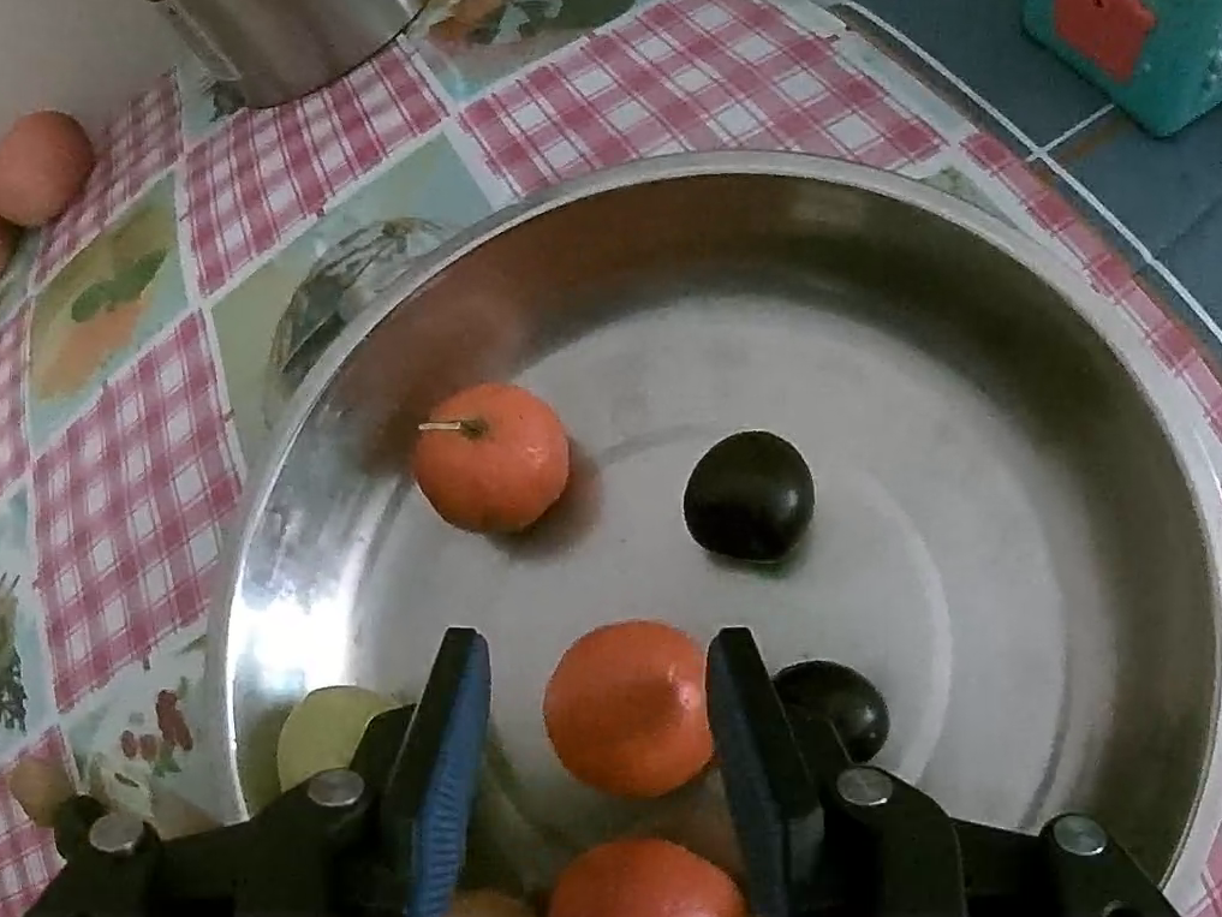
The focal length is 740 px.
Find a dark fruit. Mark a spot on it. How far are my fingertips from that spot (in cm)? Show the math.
Where the fingertips would meet: pixel (597, 664), depth ≈ 12.9 cm
Dark fruit: pixel (751, 488), depth ≈ 14.8 cm
Forward = object depth − fingertip depth = 14.8 − 12.9 = 1.9 cm
Right of the fingertips ≈ 3.2 cm
Down from the fingertips ≈ -3.1 cm
Straight-line distance = √(forward² + right² + down²) = √(1.9² + 3.2² + (-3.1)²) = 4.8 cm
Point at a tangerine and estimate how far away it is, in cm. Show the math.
Position in the image: (490, 451)
Edge pixels: (412, 458), (568, 458)
Apparent size = 568 − 412 = 156 px
Actual size ≈ 3.7 cm
Distance = focal length × actual size / apparent size = 740 × 3.7 / 156 = 17.6 cm
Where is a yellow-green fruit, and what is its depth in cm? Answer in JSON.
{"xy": [325, 727], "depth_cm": 14.6}
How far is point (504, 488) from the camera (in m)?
0.164
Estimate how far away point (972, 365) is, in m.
0.156
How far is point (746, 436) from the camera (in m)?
0.156
